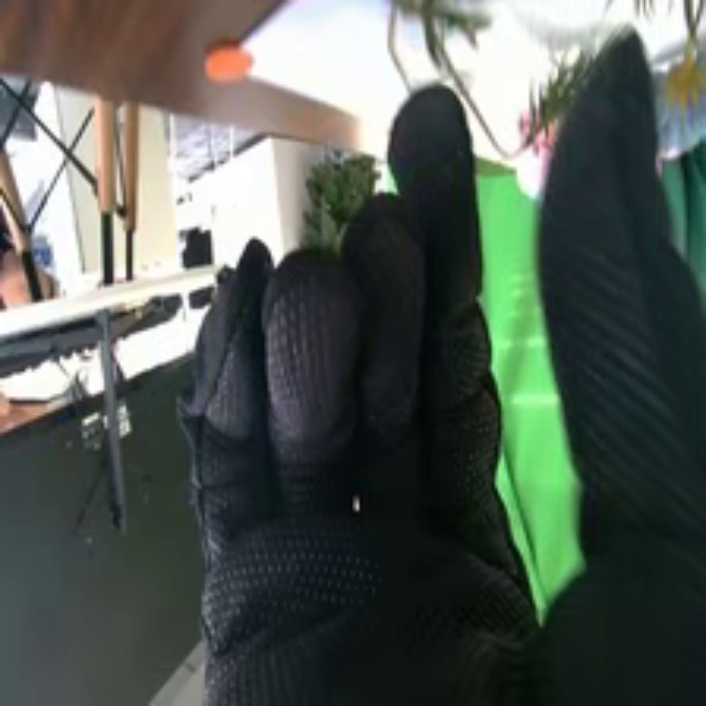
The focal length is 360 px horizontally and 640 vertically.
Operator: Estimate how far from the lens the shaded panel at column 86, row 553 is.
Robot: 22.6 in
Operator: what is distance of the spot at pixel column 521, row 423 to the camera
Robot: 52.5 in
Operator: Taking depth into account, what's the distance between the shaded panel at column 86, row 553 and the spot at pixel column 521, row 423?
Robot: 51.4 in
Operator: depth check: the spot at pixel column 537, row 521 beyond the spot at pixel column 140, row 521?
Robot: yep
Operator: How far back from the lens is the spot at pixel column 45, row 442?
Robot: 21.4 in
Operator: Which is closer: the spot at pixel column 524, row 527, the spot at pixel column 152, row 666?
Robot: the spot at pixel column 152, row 666
Operator: How far does the camera sit from the spot at pixel column 559, row 493?
Robot: 49.2 in
